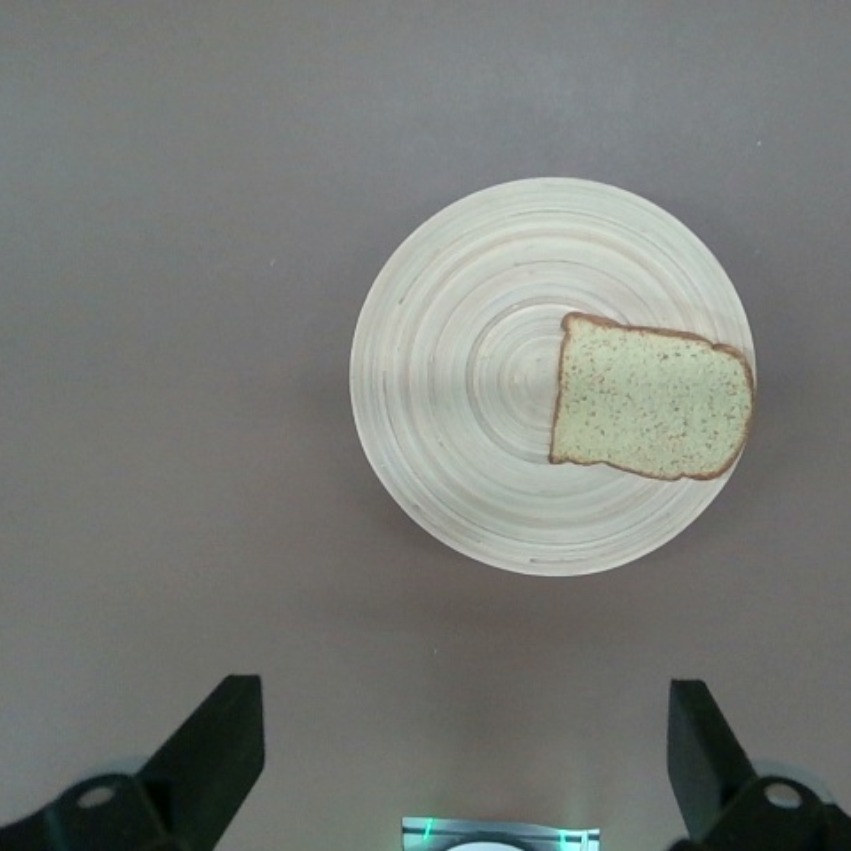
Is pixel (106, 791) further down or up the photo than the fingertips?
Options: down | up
down
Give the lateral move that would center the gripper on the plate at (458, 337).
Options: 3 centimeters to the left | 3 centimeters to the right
3 centimeters to the left
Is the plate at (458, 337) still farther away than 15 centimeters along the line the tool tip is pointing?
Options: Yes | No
Yes
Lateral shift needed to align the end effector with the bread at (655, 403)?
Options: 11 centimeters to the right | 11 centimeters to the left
11 centimeters to the right
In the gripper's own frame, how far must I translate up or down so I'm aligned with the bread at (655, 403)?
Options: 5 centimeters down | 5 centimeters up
5 centimeters up
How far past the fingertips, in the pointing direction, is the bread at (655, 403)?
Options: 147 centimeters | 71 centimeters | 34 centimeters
34 centimeters
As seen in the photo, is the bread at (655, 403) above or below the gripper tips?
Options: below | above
above
